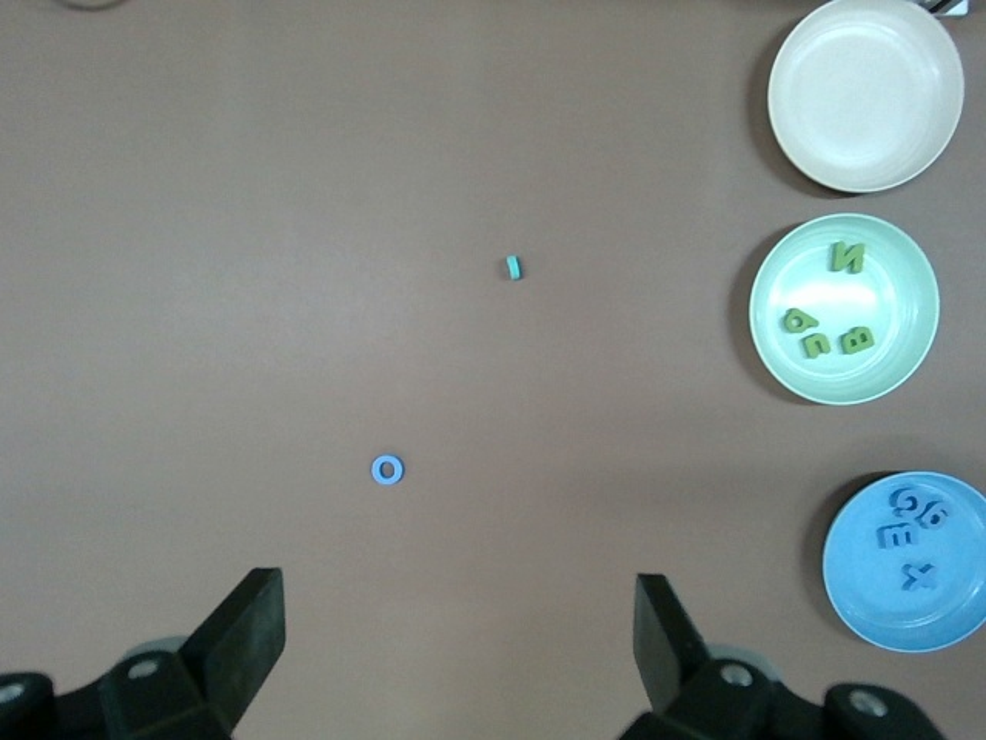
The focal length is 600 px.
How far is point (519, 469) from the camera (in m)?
0.652
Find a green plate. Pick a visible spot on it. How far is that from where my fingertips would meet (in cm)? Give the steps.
Where the fingertips would meet: at (460, 602), depth ≈ 16.4 cm
Green plate: at (843, 299), depth ≈ 63.5 cm
Forward = object depth − fingertip depth = 63.5 − 16.4 = 47.1 cm
Right of the fingertips ≈ 38.0 cm
Down from the fingertips ≈ -14.4 cm
Distance = √(forward² + right² + down²) = √(47.1² + 38.0² + (-14.4)²) = 62.2 cm
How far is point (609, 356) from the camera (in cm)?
64.5
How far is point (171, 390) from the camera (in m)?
0.647
